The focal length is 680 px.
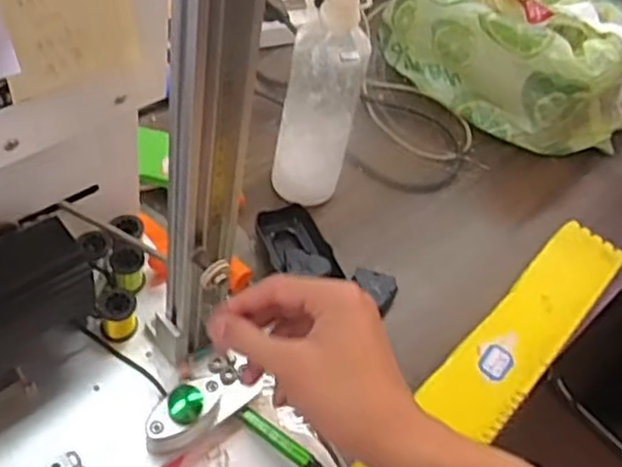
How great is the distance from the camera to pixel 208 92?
0.32 metres

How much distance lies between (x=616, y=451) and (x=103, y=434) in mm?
1047

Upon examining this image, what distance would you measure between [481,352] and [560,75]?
29.2 centimetres

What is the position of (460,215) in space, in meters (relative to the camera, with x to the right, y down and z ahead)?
(0.141, -0.021, 0.667)

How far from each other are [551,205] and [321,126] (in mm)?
263

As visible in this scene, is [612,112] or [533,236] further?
[612,112]

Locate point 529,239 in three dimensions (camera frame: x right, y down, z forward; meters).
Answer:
(0.203, 0.001, 0.660)

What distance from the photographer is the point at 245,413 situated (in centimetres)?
50.8

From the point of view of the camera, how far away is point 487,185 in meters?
0.69

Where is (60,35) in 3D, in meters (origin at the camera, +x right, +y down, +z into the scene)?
(-0.129, -0.102, 0.329)

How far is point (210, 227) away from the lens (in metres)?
0.41

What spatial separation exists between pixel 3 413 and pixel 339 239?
31.8 centimetres

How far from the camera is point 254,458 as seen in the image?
0.50m

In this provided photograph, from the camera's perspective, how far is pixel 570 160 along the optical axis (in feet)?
2.45

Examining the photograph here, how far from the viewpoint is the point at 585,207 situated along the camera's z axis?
2.314ft

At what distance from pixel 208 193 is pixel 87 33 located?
10.9 centimetres

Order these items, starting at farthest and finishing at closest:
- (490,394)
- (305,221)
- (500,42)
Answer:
(500,42) → (305,221) → (490,394)

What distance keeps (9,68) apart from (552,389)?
1162 mm

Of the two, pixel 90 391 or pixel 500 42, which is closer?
pixel 90 391

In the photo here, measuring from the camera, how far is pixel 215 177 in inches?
14.62

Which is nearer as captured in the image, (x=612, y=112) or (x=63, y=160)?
(x=63, y=160)

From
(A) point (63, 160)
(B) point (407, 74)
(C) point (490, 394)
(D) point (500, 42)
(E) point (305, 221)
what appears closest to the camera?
(A) point (63, 160)

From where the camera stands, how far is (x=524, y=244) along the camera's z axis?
65.6 cm
